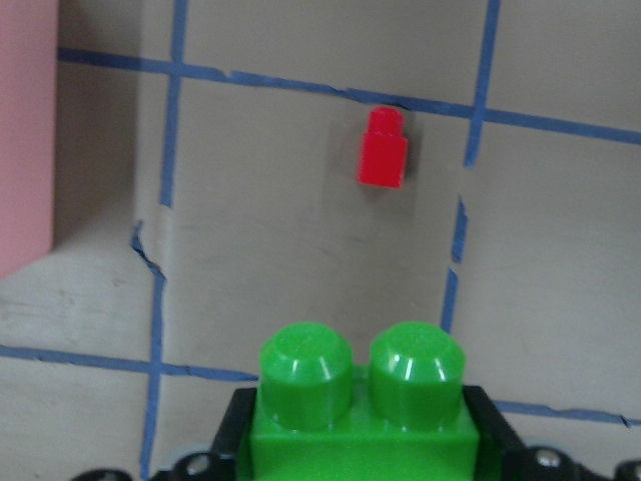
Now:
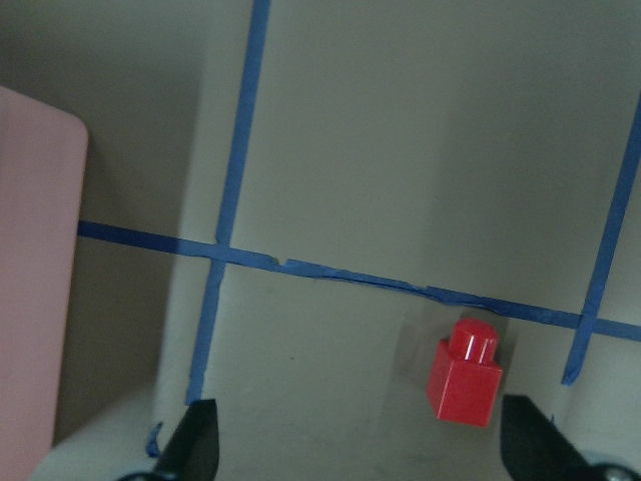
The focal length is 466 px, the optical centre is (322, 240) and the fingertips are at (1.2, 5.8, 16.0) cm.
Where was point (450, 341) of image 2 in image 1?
[367, 126]
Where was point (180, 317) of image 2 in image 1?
[148, 126]
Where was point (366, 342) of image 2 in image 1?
[302, 139]
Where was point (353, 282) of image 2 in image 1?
[286, 87]
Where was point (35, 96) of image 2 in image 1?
out of view
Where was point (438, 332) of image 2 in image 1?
[359, 127]
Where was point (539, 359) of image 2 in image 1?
[443, 145]
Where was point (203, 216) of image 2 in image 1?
[159, 38]
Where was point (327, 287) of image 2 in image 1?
[266, 93]
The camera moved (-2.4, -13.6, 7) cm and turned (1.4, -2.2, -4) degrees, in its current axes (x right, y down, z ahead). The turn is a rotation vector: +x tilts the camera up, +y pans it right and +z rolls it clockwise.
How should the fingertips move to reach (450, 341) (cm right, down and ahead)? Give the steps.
In image 1: (367, 126)
Lens distortion: small
With the camera's turn undone = (367, 126) rotated by (-1.4, 2.2, 4) degrees = (392, 142)
Disparity in y = 142 − 341 = -199 px
Pixels from centre = 142 − 240 = -98 px
Depth = (focal length × move down − pixels from centre × move ahead) / disparity = (466 × (-13.6) − (-98) × 7) / (-199) = (-6337.6 − (-686)) / (-199) = -5651.6 / (-199) = 28.4 cm
Right of the camera = (x − centre x) × depth / focal length = (450 − 322) × 28.4 / 466 = 7.8 cm
Down from the camera = (y − centre y) × depth / focal length = (341 − 240) × 28.4 / 466 = 6.2 cm
Offset = (right, down, depth) − fingertips = (7.8, 6.2, 28.4) − (1.2, 5.8, 16.0) = (6.6, 0.4, 12.4) cm
Between the fingers? no
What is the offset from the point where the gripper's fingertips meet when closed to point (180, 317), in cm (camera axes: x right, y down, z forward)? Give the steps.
In image 1: (148, 126)
Lens distortion: small
With the camera's turn undone = (148, 126) rotated by (-1.4, 2.2, 4) degrees = (177, 128)
Disparity in y = 128 − 317 = -189 px
Pixels from centre = 128 − 240 = -112 px
Depth = (focal length × move down − pixels from centre × move ahead) / disparity = (466 × (-13.6) − (-112) × 7) / (-189) = (-6337.6 − (-784)) / (-189) = -5553.6 / (-189) = 29.4 cm
Right of the camera = (x − centre x) × depth / focal length = (180 − 322) × 29.4 / 466 = -9.0 cm
Down from the camera = (y − centre y) × depth / focal length = (317 − 240) × 29.4 / 466 = 4.9 cm
Offset = (right, down, depth) − fingertips = (-9.0, 4.9, 29.4) − (1.2, 5.8, 16.0) = (-10.2, -0.9, 13.4) cm
Between the fingers? no
